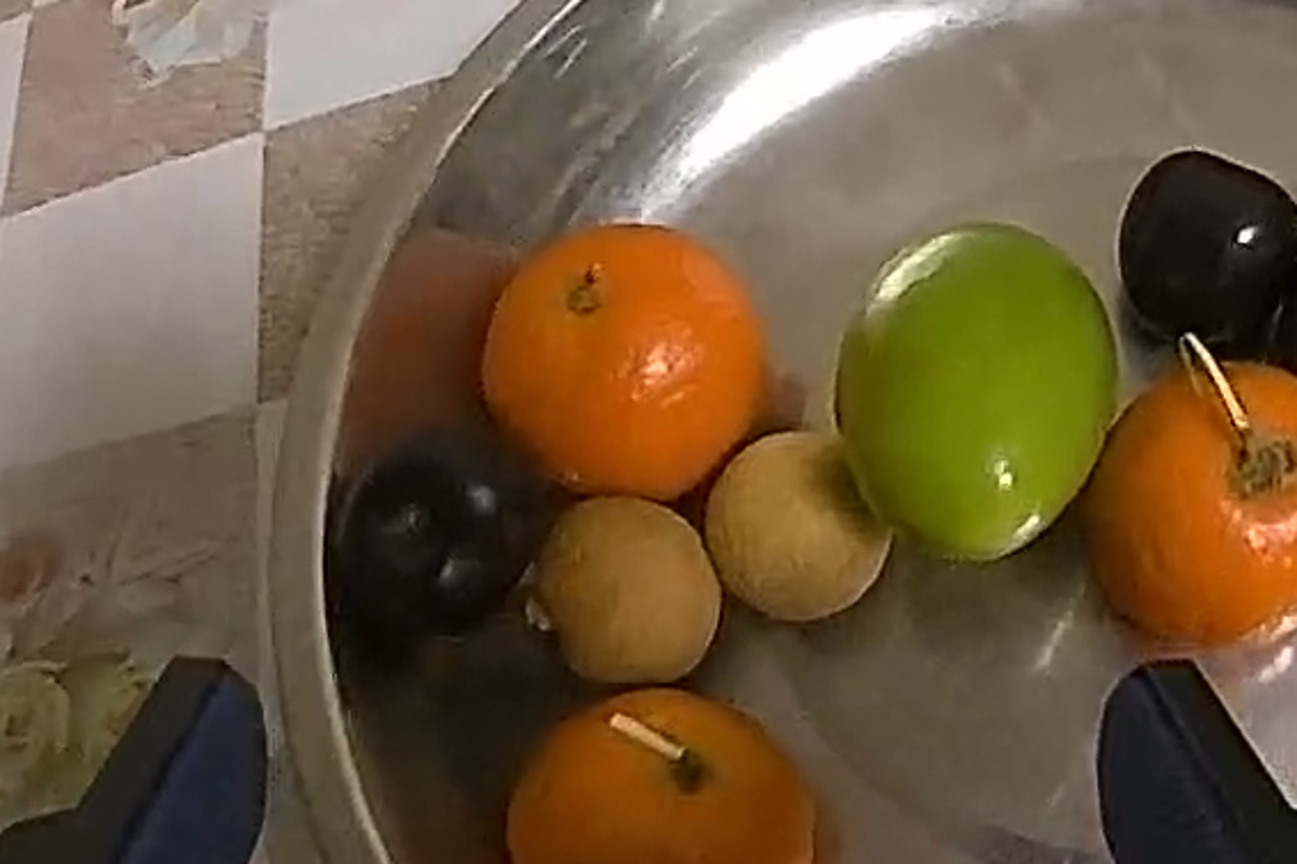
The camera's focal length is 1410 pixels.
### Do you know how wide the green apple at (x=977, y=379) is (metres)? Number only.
0.035

